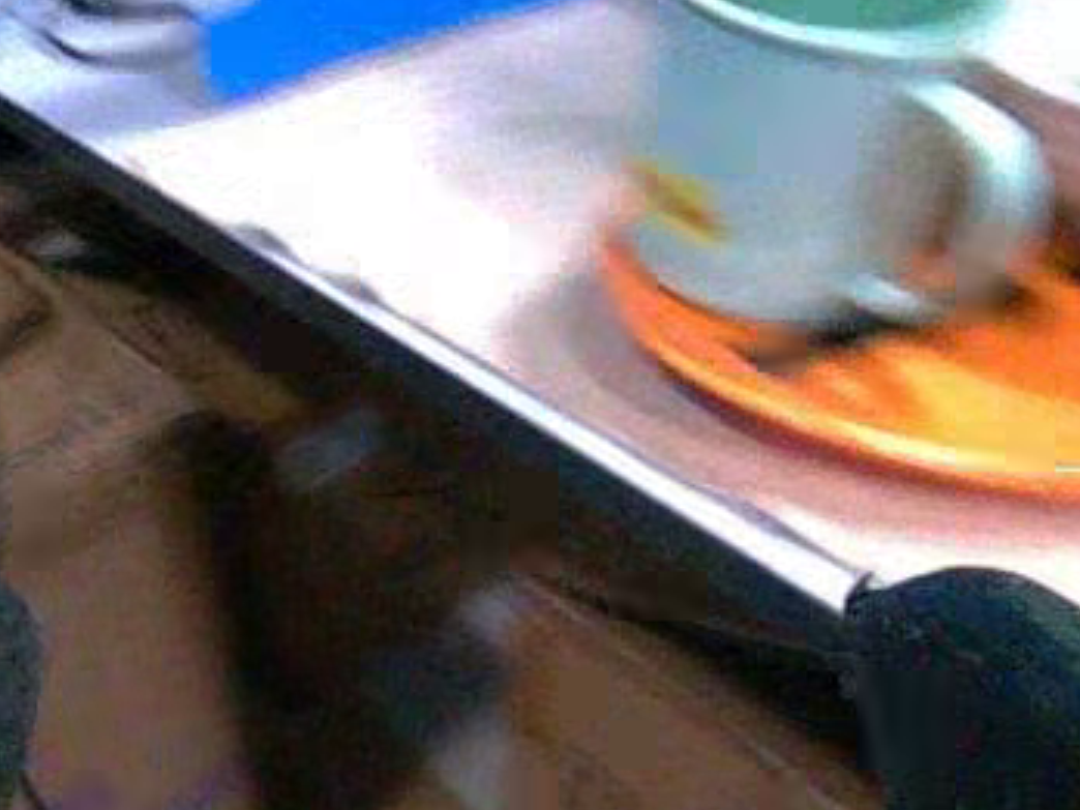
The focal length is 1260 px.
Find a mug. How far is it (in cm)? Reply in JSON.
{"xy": [799, 181], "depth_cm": 29.4}
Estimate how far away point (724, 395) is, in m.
0.310
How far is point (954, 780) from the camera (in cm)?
8.4
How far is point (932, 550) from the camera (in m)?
0.281
